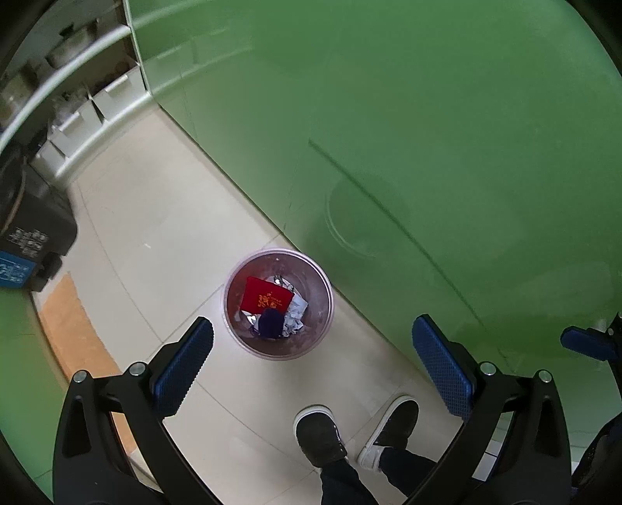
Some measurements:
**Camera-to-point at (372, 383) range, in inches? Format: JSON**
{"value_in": 23.9}

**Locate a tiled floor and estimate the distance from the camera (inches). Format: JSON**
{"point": [163, 241], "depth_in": 23.7}

